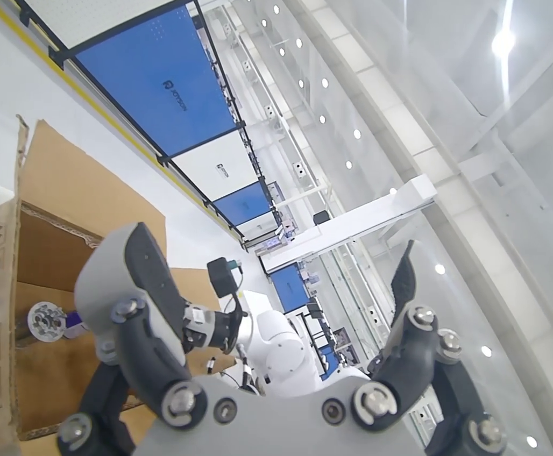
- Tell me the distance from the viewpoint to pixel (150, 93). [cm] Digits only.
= 237.4
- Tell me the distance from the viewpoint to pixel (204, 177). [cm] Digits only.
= 380.1
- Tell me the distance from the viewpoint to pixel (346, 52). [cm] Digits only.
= 557.3
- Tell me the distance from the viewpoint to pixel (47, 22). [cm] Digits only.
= 162.8
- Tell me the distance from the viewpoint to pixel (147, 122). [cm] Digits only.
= 264.2
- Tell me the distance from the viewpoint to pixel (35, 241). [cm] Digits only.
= 32.2
